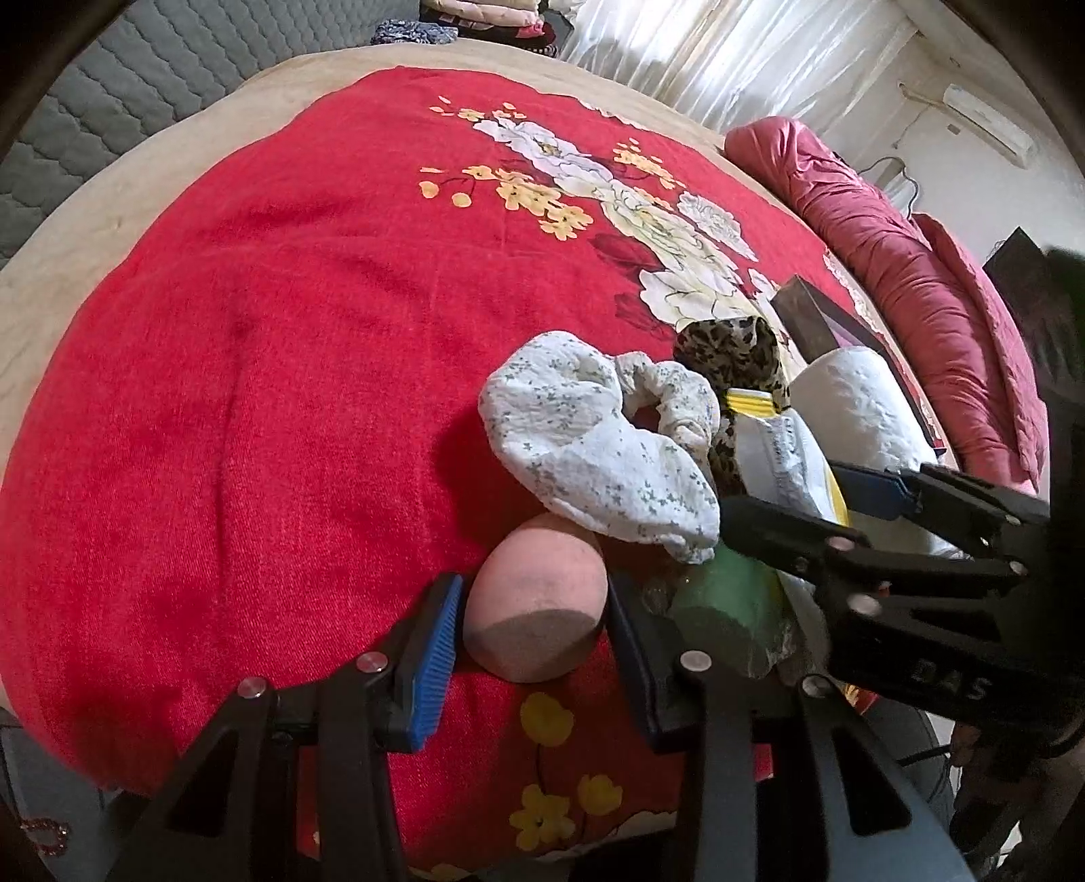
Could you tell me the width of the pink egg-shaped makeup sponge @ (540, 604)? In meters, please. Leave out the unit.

0.035

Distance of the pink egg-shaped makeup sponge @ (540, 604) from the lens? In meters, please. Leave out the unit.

0.099

